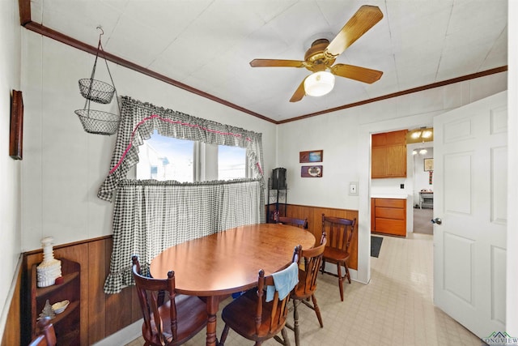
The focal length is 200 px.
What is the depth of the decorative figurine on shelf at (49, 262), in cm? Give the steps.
Edge pixels: (49, 237), (49, 286)
Real size ≈ 33.9 cm
Size in pixels = 286 − 237 = 49 px
Distance from the camera = focal length × real size / size in pixels = 200 × 33.9 / 49 = 138.4 cm
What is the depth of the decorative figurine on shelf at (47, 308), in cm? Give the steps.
Edge pixels: (47, 299), (47, 318)
Real size ≈ 12.8 cm
Size in pixels = 318 − 299 = 19 px
Distance from the camera = focal length × real size / size in pixels = 200 × 12.8 / 19 = 134.7 cm
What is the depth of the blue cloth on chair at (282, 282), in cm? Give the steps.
Edge pixels: (297, 264), (265, 301)
Real size ≈ 30.3 cm
Size in pixels = √((297 − 265)² + (301 − 264)²) = 49 px
Distance from the camera = focal length × real size / size in pixels = 200 × 30.3 / 49 = 123.7 cm
